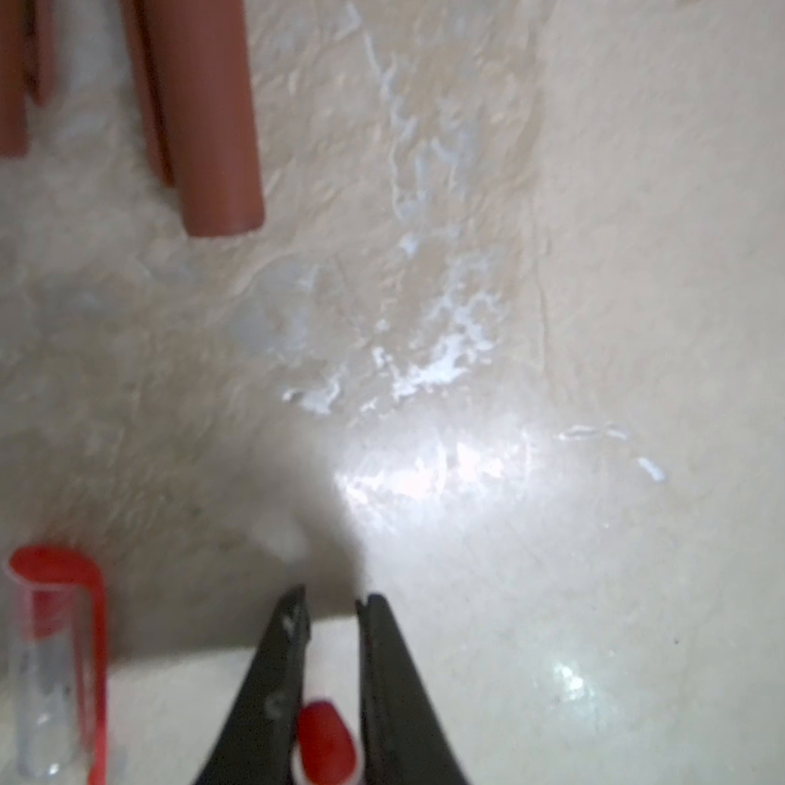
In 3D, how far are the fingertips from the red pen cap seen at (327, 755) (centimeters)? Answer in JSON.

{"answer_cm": 2.4}

